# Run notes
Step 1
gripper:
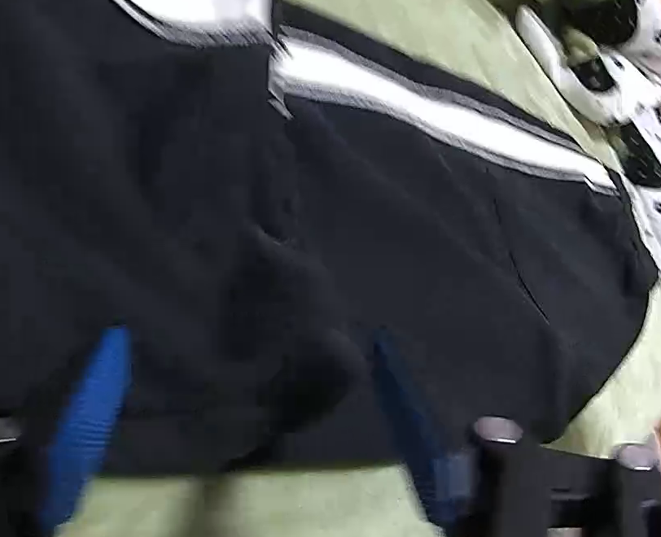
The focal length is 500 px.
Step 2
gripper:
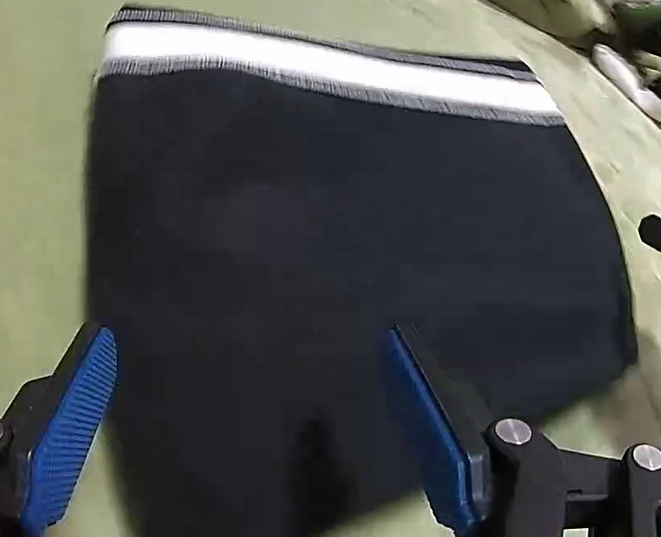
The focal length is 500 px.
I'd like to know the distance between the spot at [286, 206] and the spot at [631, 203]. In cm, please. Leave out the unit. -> 46.5
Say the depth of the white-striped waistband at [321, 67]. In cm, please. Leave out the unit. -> 27.7
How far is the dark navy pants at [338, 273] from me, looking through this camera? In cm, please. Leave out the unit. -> 21.0
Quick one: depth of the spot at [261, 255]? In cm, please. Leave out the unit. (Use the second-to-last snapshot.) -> 16.3
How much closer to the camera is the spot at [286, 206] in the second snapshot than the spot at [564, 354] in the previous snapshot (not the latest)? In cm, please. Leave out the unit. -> 8.0
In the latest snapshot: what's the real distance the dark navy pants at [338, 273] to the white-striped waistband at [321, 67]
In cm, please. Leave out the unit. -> 13.7
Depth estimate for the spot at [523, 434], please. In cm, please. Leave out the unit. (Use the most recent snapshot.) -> 8.0
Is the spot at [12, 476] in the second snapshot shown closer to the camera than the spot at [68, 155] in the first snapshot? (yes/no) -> Yes.
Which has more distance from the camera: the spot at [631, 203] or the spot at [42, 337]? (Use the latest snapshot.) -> spot at [631, 203]
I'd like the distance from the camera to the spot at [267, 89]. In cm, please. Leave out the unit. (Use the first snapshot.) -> 18.7
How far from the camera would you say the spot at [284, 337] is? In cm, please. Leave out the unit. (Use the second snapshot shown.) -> 18.4
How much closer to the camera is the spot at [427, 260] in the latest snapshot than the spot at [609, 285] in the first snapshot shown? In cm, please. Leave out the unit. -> 20.1
